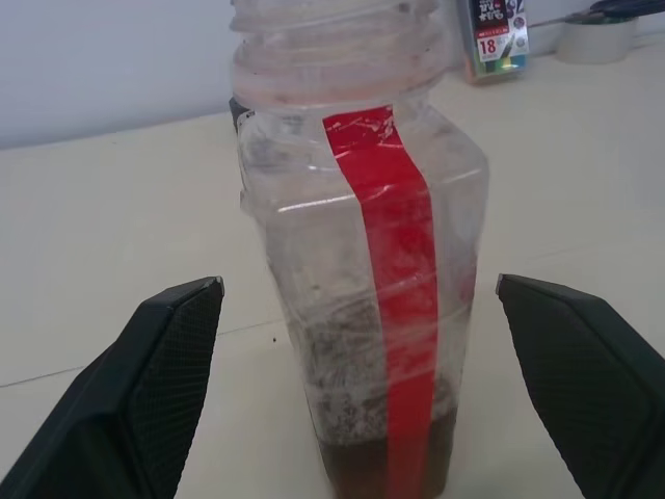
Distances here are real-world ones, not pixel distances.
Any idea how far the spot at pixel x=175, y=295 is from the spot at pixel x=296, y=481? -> The distance of the spot at pixel x=175, y=295 from the spot at pixel x=296, y=481 is about 8.8 centimeters.
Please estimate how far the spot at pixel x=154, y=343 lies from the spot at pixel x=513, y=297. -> From the spot at pixel x=154, y=343 to the spot at pixel x=513, y=297 it is 7.7 centimeters.
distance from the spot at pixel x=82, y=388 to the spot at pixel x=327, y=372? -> A straight line from the spot at pixel x=82, y=388 to the spot at pixel x=327, y=372 would be 5.6 centimeters long.
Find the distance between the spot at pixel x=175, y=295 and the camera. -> The spot at pixel x=175, y=295 sits 8.3 centimeters from the camera.
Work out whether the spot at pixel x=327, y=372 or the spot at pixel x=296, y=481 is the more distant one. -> Ranking the spot at pixel x=327, y=372 and the spot at pixel x=296, y=481 by depth, the farther comes out as the spot at pixel x=296, y=481.
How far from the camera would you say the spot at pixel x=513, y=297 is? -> By my estimate, the spot at pixel x=513, y=297 is 9.5 centimeters from the camera.
